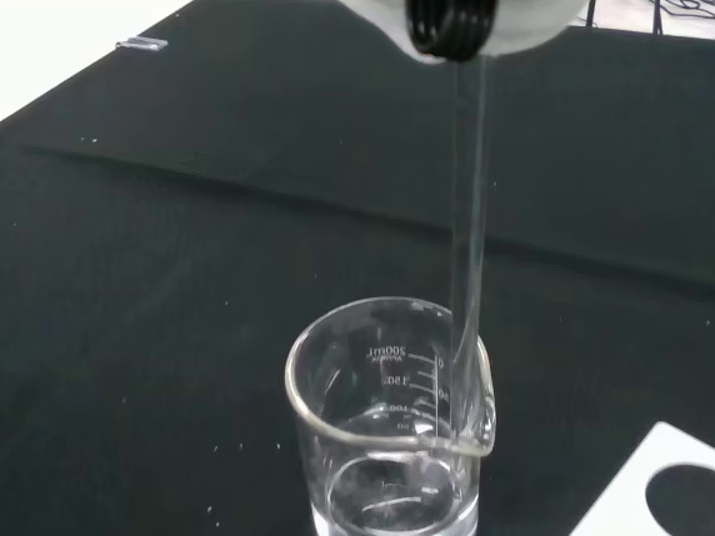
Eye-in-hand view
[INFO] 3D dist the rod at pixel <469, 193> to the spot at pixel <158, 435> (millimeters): 237
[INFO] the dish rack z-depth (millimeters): No dish rack in this image
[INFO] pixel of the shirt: No shirt visible
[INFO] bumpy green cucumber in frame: N
